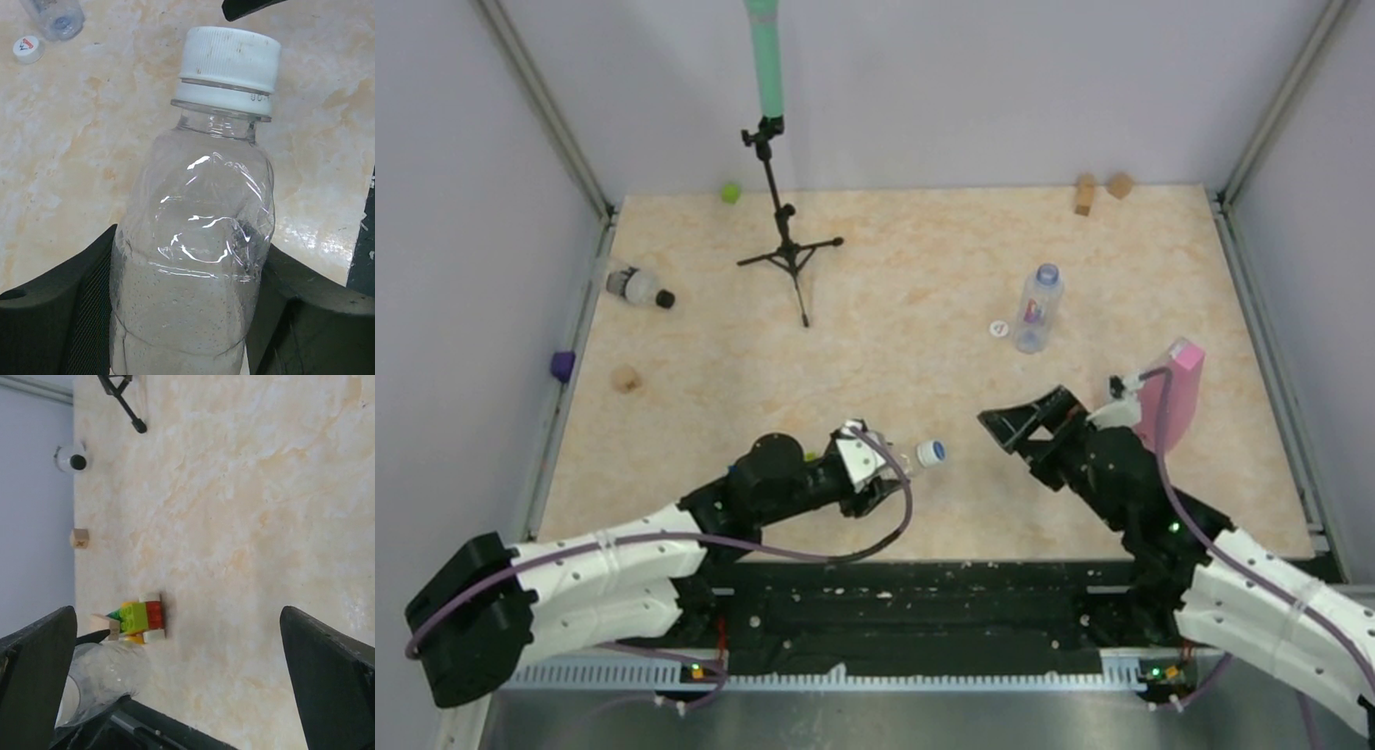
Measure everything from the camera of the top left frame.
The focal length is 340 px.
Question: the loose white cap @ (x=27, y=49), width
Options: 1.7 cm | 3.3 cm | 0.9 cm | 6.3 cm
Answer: 3.3 cm

